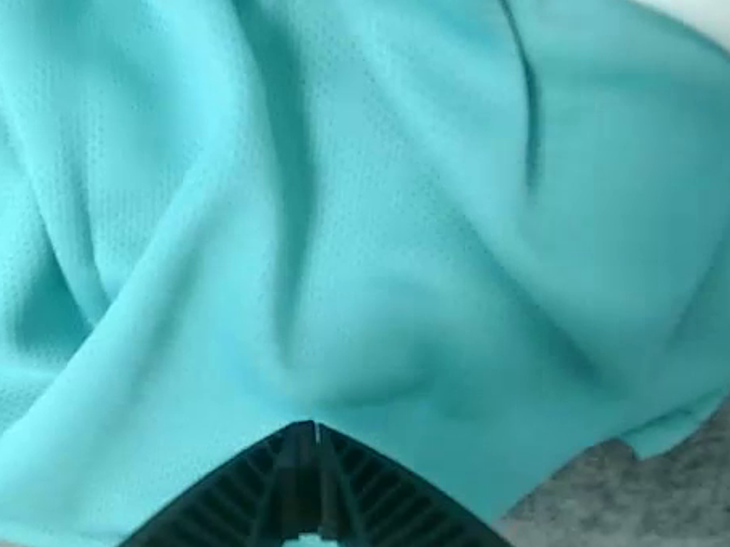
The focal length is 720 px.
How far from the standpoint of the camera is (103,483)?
0.417ft

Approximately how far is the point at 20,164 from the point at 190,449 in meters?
0.056

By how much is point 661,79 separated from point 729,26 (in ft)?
0.033

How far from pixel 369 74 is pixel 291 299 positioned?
36 mm

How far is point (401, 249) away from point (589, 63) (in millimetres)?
38

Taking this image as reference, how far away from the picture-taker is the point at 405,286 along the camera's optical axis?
115mm

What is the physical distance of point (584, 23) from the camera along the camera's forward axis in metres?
0.103

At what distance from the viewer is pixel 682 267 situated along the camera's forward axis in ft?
0.350

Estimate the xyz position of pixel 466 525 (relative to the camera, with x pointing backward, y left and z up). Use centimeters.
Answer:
(-9.7, -1.4, -3.4)

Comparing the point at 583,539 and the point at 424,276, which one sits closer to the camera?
the point at 424,276

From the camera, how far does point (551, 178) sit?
0.108m

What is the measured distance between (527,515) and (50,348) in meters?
0.092

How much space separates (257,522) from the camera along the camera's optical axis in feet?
0.319

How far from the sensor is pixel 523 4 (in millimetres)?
101

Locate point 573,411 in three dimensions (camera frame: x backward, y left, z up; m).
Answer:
(-0.118, -0.034, -0.023)

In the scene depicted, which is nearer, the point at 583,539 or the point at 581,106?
the point at 581,106

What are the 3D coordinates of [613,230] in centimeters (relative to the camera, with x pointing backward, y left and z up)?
(-10.8, -3.7, 0.6)

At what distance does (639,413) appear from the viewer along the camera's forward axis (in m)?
0.118

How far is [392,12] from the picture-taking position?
9.8 cm

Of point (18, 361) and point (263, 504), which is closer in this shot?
point (263, 504)

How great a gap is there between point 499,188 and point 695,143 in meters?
0.028
